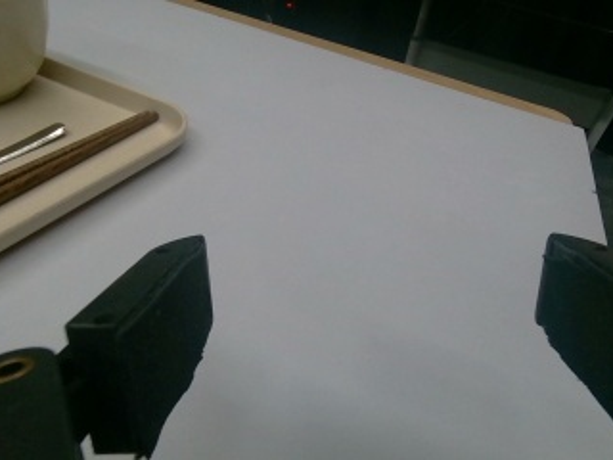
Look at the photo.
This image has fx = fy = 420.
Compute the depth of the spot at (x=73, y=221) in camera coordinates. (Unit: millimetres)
About 199 mm.
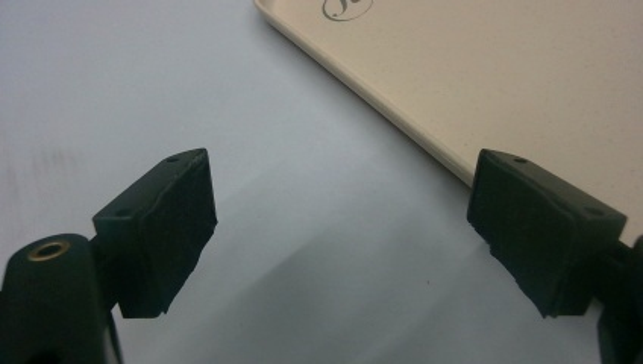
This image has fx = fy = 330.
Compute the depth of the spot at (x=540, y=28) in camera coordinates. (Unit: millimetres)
About 155 mm.
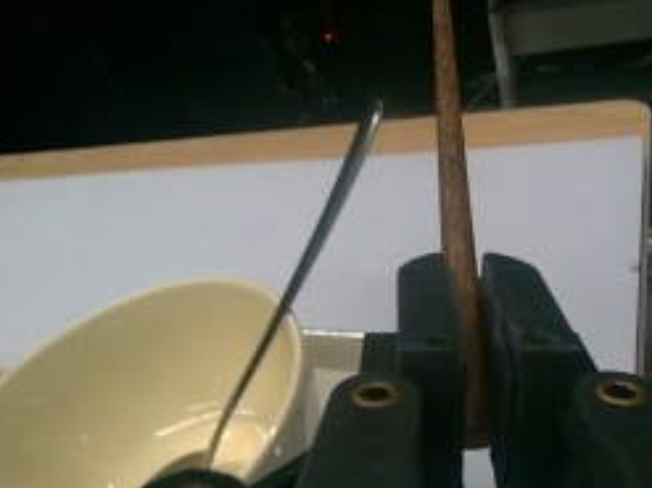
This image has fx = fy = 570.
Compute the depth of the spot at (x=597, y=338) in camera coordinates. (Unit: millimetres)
About 225 mm.
